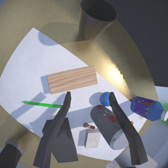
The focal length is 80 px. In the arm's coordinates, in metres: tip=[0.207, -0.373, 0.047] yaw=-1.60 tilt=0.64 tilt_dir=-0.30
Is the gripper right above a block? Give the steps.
Block: pixel (72, 79)
Where the gripper would land if lowered straight down: (82, 89)
Offset right in the image ≈ -0.031 m
Offset up in the image ≈ 0.027 m
Image right, in the arm's axes = (cos(yaw), sin(yaw)) = (cos(-1.60), sin(-1.60)) = (-0.029, -1.000)
Image up, in the arm's axes = (-sin(yaw), cos(yaw)) = (1.000, -0.029)
Move = offset right × image right + offset up × image up = -0.031 × (-0.029, -1.000) + 0.027 × (1.000, -0.029) = (0.028, 0.030) m
Goal = tip + move = (0.207, -0.373) + (0.028, 0.030) = (0.235, -0.343) m
Distance to move = √(0.028² + 0.030²) = 0.041 m
Lined up (within 0.02 m)? 0.041 ≥ 0.02, so no
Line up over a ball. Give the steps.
Ball: pixel (105, 99)
Where the gripper would land if lowered straight down: (82, 89)
Offset right in the image ≈ 0.050 m
Offset up in the image ≈ -0.020 m
Image right, in the arm's axes = (cos(yaw), sin(yaw)) = (cos(-1.60), sin(-1.60)) = (-0.029, -1.000)
Image up, in the arm's axes = (-sin(yaw), cos(yaw)) = (1.000, -0.029)
Move = offset right × image right + offset up × image up = 0.050 × (-0.029, -1.000) + (-0.020) × (1.000, -0.029) = (-0.021, -0.049) m
Goal = tip + move = (0.207, -0.373) + (-0.021, -0.049) = (0.186, -0.422) m
Distance to move = √((-0.021)² + (-0.049)²) = 0.053 m
Lined up to begin with (within 0.02 m)? 0.053 ≥ 0.02, so no
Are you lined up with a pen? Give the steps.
Pen: pixel (42, 104)
Where the gripper would land if lowered straight down: (82, 89)
Offset right in the image ≈ -0.109 m
Offset up in the image ≈ -0.038 m
Image right, in the arm's axes = (cos(yaw), sin(yaw)) = (cos(-1.60), sin(-1.60)) = (-0.029, -1.000)
Image up, in the arm's axes = (-sin(yaw), cos(yaw)) = (1.000, -0.029)
Move = offset right × image right + offset up × image up = -0.109 × (-0.029, -1.000) + (-0.038) × (1.000, -0.029) = (-0.035, 0.110) m
Goal = tip + move = (0.207, -0.373) + (-0.035, 0.110) = (0.172, -0.263) m
Distance to move = √((-0.035)² + 0.110²) = 0.115 m
Lined up (within 0.02 m)? 0.115 ≥ 0.02, so no
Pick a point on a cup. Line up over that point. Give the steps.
Cup: pixel (97, 12)
Where the gripper would land if lowered straight down: (82, 89)
Offset right in the image ≈ 0.023 m
Offset up in the image ≈ 0.195 m
Image right, in the arm's axes = (cos(yaw), sin(yaw)) = (cos(-1.60), sin(-1.60)) = (-0.029, -1.000)
Image up, in the arm's axes = (-sin(yaw), cos(yaw)) = (1.000, -0.029)
Move = offset right × image right + offset up × image up = 0.023 × (-0.029, -1.000) + 0.195 × (1.000, -0.029) = (0.194, -0.029) m
Goal = tip + move = (0.207, -0.373) + (0.194, -0.029) = (0.401, -0.402) m
Distance to move = √(0.194² + (-0.029)²) = 0.196 m
Lined up to begin with (within 0.02 m)? 0.196 ≥ 0.02, so no
